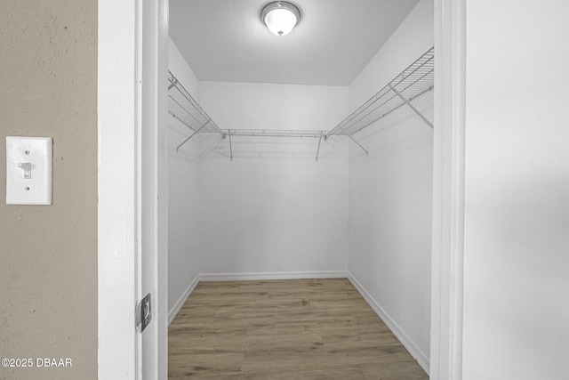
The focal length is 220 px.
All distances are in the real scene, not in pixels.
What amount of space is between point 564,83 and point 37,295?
944 mm

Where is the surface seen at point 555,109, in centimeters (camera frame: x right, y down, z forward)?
(43, -13, 34)

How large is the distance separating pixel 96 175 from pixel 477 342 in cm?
79

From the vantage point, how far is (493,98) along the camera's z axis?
40 cm

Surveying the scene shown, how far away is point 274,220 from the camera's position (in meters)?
2.67

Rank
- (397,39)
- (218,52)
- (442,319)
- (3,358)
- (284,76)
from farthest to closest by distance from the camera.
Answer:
(284,76), (218,52), (397,39), (442,319), (3,358)

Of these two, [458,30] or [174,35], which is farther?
[174,35]

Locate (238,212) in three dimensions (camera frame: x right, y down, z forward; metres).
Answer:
(-0.56, 0.27, 2.65)

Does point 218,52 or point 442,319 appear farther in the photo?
point 218,52

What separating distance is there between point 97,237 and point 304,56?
7.26 ft

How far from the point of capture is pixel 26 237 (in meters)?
0.39

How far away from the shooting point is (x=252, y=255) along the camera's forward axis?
2645mm

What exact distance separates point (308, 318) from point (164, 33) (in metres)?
2.09

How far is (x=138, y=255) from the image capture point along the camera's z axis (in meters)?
0.41

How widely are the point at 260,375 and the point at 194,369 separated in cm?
42

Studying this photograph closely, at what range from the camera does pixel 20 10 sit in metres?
0.38

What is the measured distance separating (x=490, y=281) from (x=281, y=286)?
7.57ft

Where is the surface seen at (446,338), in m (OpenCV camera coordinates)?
(0.37, 0.34, 0.50)

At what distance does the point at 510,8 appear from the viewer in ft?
1.24

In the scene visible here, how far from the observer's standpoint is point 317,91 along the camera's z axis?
2.67 metres

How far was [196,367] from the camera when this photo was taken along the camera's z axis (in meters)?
1.41

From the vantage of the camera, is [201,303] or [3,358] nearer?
[3,358]

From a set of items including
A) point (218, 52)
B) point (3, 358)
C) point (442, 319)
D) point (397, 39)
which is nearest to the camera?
point (3, 358)
